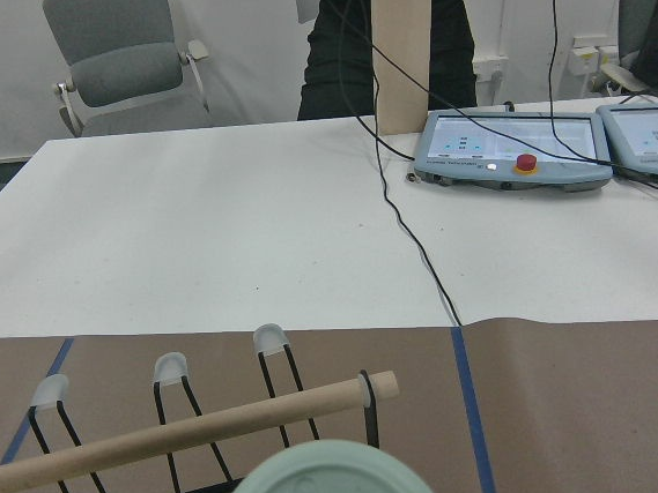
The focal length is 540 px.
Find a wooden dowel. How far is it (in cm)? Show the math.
Pixel: (235, 421)
Opposite edges: (138, 430), (145, 458)
Span in the image = √((145 − 138)² + (458 − 430)²) = 29 px
Actual span ≈ 1.4 cm
Distance from the camera = focal length × actual span ÷ span in the image = 540 × 1.4 ÷ 29 = 26.1 cm
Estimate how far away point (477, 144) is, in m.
0.930
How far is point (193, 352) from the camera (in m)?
0.541
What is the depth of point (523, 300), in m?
0.682
